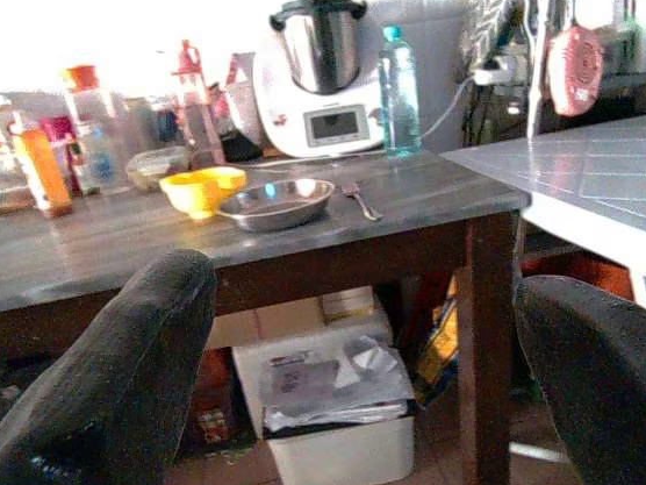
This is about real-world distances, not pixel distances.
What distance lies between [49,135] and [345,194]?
726 millimetres

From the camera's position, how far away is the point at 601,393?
73mm

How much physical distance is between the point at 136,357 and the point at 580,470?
0.246 ft

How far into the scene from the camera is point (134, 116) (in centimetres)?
113.5

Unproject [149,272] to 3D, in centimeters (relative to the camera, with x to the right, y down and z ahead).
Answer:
(-3.2, 0.6, 8.8)

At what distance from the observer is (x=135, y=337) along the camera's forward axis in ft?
0.229

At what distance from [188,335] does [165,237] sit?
598 mm

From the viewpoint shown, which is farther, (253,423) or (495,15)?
(253,423)

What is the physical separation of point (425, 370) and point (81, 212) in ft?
2.739

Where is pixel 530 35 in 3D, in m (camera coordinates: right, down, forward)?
(0.405, -0.404, 0.911)

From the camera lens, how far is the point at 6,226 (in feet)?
2.860

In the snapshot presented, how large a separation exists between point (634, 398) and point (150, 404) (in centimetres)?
7.1

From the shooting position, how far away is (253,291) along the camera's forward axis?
1.981 feet

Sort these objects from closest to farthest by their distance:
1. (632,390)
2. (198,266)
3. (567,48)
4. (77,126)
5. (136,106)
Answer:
(632,390) → (198,266) → (567,48) → (77,126) → (136,106)

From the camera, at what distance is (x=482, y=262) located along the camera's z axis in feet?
2.119

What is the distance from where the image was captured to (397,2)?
3.875ft

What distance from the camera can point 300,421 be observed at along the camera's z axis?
96.4cm

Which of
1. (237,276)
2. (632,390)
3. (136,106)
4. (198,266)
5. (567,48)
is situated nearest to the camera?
(632,390)

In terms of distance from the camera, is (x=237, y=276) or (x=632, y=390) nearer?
(x=632, y=390)

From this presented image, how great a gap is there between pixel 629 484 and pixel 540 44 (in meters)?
0.975

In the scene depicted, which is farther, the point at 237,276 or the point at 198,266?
the point at 237,276

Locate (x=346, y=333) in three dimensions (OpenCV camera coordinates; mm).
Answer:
(58, 220, 1139)

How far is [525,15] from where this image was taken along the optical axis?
36.68 inches
